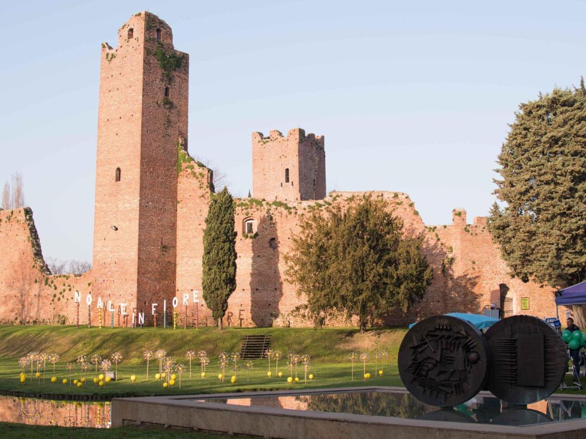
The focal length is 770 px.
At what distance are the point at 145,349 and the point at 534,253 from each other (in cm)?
1666

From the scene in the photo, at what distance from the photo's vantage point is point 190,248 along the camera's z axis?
39.5m

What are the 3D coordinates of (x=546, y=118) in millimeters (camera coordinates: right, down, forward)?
(10676, -4275, 32381)

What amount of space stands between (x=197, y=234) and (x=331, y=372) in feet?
52.2

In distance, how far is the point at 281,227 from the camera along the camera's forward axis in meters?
39.1

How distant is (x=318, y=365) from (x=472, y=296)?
10.6 meters

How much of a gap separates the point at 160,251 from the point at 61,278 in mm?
7081

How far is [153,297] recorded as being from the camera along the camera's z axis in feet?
126

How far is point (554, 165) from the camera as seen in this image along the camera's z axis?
103 feet

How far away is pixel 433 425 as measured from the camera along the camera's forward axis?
9.96m

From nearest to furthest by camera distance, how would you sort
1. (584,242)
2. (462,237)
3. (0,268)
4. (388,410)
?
(388,410) < (584,242) < (462,237) < (0,268)

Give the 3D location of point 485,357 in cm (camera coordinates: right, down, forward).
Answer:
(306, 220, 1221)

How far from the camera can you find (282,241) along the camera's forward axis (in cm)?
3894

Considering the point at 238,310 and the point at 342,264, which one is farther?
the point at 238,310

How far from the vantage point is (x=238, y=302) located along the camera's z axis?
3894 centimetres

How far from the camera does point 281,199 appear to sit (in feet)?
132

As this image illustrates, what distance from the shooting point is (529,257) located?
103 ft

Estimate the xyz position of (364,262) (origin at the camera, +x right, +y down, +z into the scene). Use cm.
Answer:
(299, 180, 3237)

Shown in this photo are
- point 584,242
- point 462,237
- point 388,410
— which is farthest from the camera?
point 462,237

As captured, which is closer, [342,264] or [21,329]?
[342,264]

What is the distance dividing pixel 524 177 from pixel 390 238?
6150mm

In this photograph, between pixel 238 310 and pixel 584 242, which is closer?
pixel 584 242

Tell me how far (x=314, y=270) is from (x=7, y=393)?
610 inches
